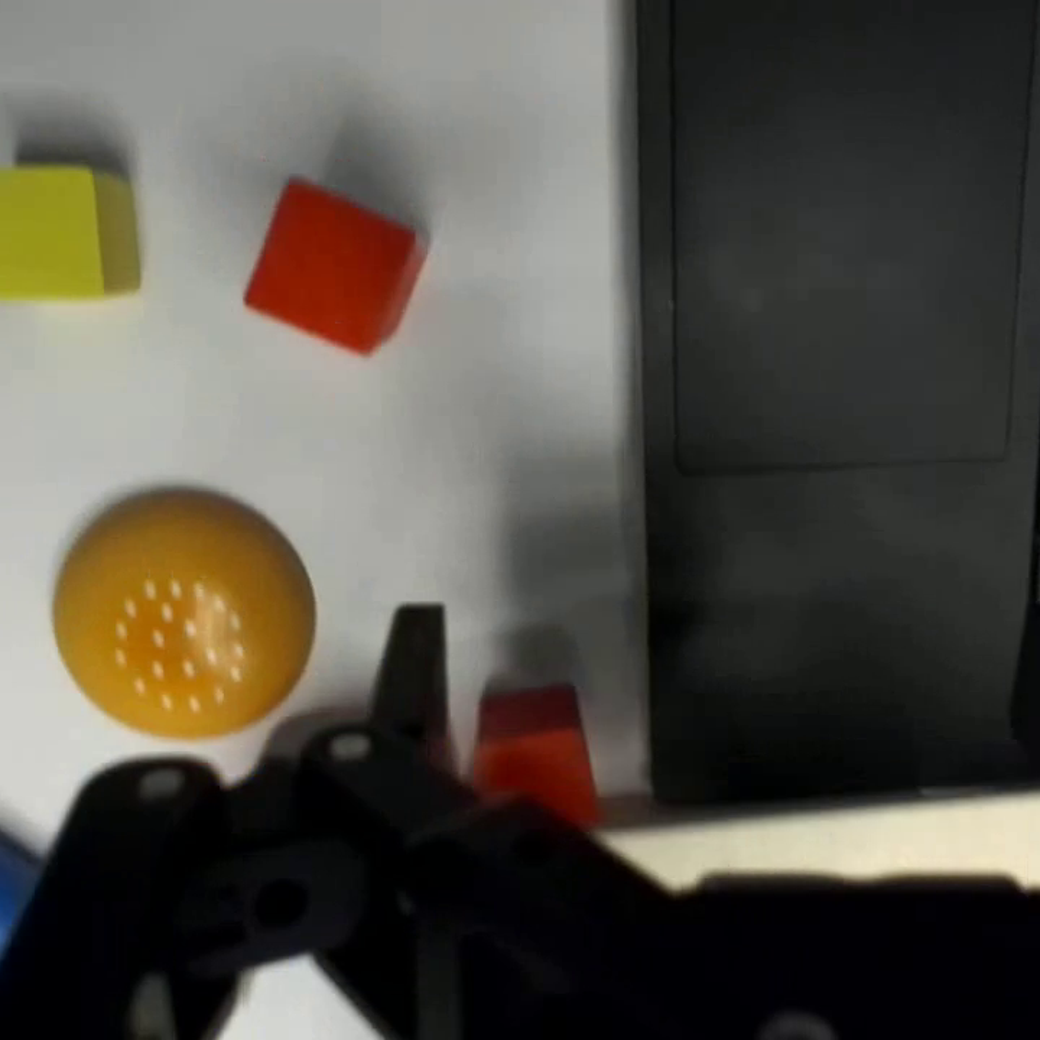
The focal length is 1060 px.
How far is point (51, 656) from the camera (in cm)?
29.8
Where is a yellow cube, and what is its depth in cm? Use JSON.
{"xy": [54, 250], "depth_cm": 24.5}
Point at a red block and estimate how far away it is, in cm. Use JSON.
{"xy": [343, 257], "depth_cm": 22.0}
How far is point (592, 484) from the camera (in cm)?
29.3
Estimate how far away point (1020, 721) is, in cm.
15.8
